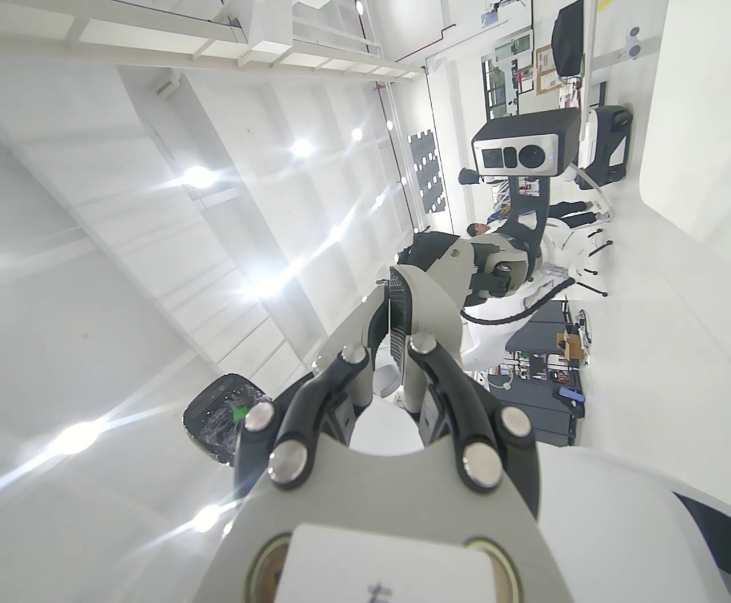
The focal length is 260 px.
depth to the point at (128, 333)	2729 millimetres
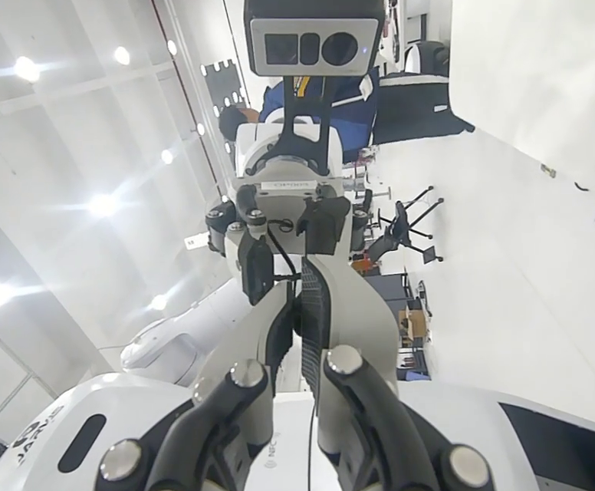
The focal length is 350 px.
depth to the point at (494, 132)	450 millimetres
